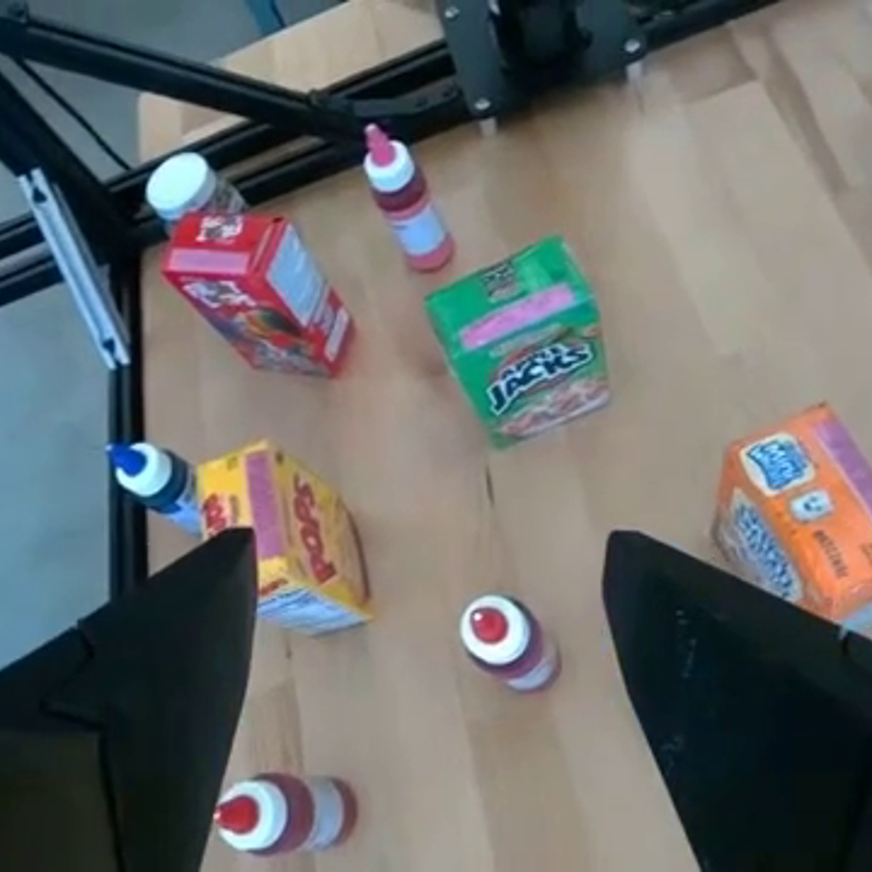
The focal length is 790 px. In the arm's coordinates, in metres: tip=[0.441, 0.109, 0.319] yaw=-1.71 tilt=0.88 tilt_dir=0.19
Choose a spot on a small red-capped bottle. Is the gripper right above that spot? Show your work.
Small red-capped bottle: pixel (509, 645)
Going straight down, the gripper lands at: (629, 750)
Offset right in the image ~ -0.036 m
Offset up in the image ~ 0.035 m
Image right, in the arm's axes = (cos(yaw), sin(yaw)) = (cos(-1.71), sin(-1.71)) = (-0.139, -0.990)
Image up, in the arm's axes = (-sin(yaw), cos(yaw)) = (0.990, -0.139)
Move = offset right * image right + offset up * image up = -0.036 * (-0.139, -0.990) + 0.035 * (0.990, -0.139) = (0.040, 0.031) m
Goal = tip + move = (0.441, 0.109) + (0.040, 0.031) = (0.481, 0.140) m
Length of the move = sqrt(0.040**2 + 0.031**2) = 0.051 m
Lined up (within 0.02 m)? 0.051 >= 0.02, so no
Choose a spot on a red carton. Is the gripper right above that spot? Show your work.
Red carton: pixel (241, 267)
Going straight down, the gripper lands at: (629, 750)
Offset right in the image ~ -0.163 m
Offset up in the image ~ 0.243 m
Image right, in the arm's axes = (cos(yaw), sin(yaw)) = (cos(-1.71), sin(-1.71)) = (-0.139, -0.990)
Image up, in the arm's axes = (-sin(yaw), cos(yaw)) = (0.990, -0.139)
Move = offset right * image right + offset up * image up = -0.163 * (-0.139, -0.990) + 0.243 * (0.990, -0.139) = (0.263, 0.128) m
Goal = tip + move = (0.441, 0.109) + (0.263, 0.128) = (0.704, 0.237) m
Length of the move = sqrt(0.263**2 + 0.128**2) = 0.292 m
Lined up (within 0.02 m)? 0.292 >= 0.02, so no
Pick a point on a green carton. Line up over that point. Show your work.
Green carton: pixel (517, 316)
Going straight down, the gripper lands at: (629, 750)
Offset right in the image ~ -0.016 m
Offset up in the image ~ 0.177 m
Image right, in the arm's axes = (cos(yaw), sin(yaw)) = (cos(-1.71), sin(-1.71)) = (-0.139, -0.990)
Image up, in the arm's axes = (-sin(yaw), cos(yaw)) = (0.990, -0.139)
Move = offset right * image right + offset up * image up = -0.016 * (-0.139, -0.990) + 0.177 * (0.990, -0.139) = (0.177, -0.009) m
Goal = tip + move = (0.441, 0.109) + (0.177, -0.009) = (0.618, 0.100) m
Length of the move = sqrt(0.177**2 + (-0.009)**2) = 0.177 m
Lined up before moving (within 0.02 m)? 0.177 >= 0.02, so no
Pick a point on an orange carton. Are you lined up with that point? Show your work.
Orange carton: pixel (817, 541)
Going straight down, the gripper lands at: (629, 750)
Offset right in the image ~ 0.083 m
Offset up in the image ~ 0.059 m
Image right, in the arm's axes = (cos(yaw), sin(yaw)) = (cos(-1.71), sin(-1.71)) = (-0.139, -0.990)
Image up, in the arm's axes = (-sin(yaw), cos(yaw)) = (0.990, -0.139)
Move = offset right * image right + offset up * image up = 0.083 * (-0.139, -0.990) + 0.059 * (0.990, -0.139) = (0.047, -0.090) m
Goal = tip + move = (0.441, 0.109) + (0.047, -0.090) = (0.488, 0.019) m
Length of the move = sqrt(0.047**2 + (-0.090)**2) = 0.102 m
Lined up (within 0.02 m)? 0.102 >= 0.02, so no
